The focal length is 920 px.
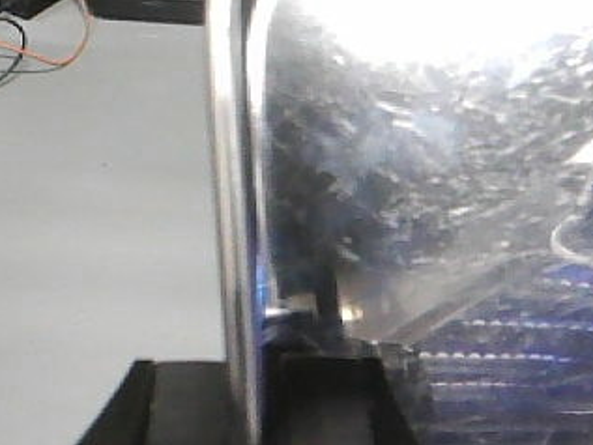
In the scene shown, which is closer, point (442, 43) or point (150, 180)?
point (442, 43)

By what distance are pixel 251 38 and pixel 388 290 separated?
5.0 cm

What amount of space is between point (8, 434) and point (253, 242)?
126.9 cm

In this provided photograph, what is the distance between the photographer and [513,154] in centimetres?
16.8

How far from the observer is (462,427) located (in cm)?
19.2

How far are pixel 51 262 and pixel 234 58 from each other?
1.45m

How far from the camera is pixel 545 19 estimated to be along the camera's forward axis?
16.4 cm

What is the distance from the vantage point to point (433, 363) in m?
0.18

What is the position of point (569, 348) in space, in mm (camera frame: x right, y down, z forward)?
(53, 25, 189)

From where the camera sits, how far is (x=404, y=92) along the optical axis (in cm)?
15.8

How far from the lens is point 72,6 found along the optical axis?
202.3cm

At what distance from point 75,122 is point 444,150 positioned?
1.66 m

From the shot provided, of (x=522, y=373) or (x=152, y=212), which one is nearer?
(x=522, y=373)

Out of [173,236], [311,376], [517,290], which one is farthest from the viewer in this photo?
[173,236]

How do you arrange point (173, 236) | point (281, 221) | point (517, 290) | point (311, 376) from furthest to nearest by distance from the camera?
1. point (173, 236)
2. point (517, 290)
3. point (281, 221)
4. point (311, 376)

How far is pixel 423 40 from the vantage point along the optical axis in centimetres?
15.8

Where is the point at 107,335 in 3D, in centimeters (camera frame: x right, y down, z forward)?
(-29.3, 17.5, 143.5)

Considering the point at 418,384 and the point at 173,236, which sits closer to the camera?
the point at 418,384

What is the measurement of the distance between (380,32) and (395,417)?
0.07 metres

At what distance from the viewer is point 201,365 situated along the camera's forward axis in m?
0.15

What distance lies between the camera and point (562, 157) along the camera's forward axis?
17.1 centimetres

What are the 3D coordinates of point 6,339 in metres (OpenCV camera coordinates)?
(-0.439, 0.177, 1.399)

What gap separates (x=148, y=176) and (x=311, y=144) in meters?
1.55
